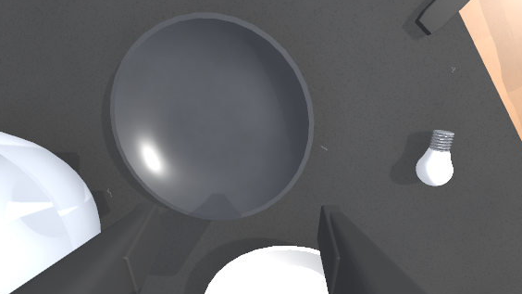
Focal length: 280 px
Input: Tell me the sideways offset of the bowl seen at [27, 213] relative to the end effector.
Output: 0.189 metres left, roughly.
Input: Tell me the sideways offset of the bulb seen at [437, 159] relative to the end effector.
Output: 0.117 metres right, roughly.
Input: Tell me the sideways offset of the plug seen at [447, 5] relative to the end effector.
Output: 0.115 metres right, roughly.
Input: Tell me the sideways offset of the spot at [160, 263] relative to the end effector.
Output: 0.081 metres left, roughly.
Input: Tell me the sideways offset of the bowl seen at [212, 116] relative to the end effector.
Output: 0.027 metres left, roughly.
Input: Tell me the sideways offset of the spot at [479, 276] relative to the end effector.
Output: 0.169 metres right, roughly.
